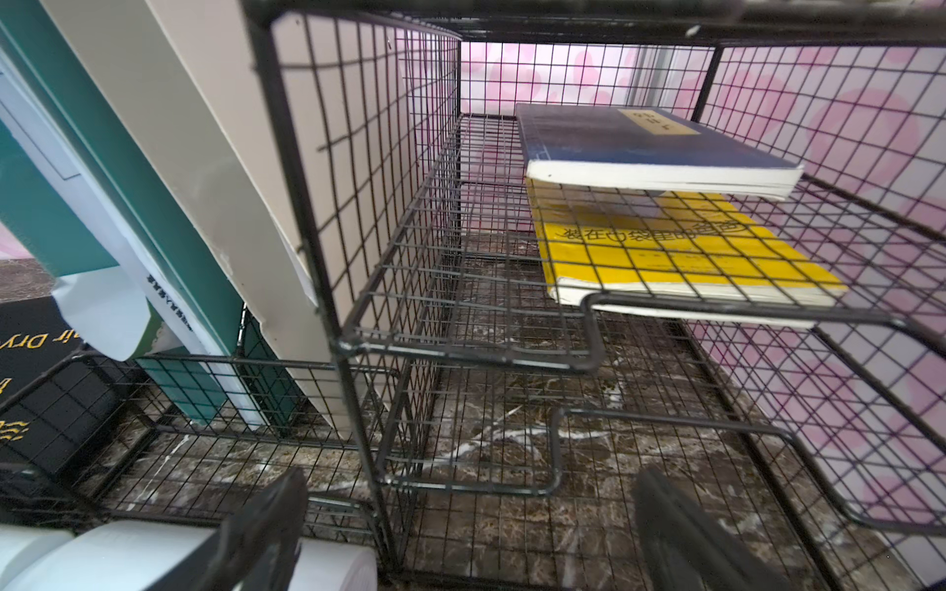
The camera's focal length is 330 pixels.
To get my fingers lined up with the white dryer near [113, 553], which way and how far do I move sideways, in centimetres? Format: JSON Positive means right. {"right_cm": -13.1}
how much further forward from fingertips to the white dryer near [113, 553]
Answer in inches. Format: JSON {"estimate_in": 0.2}
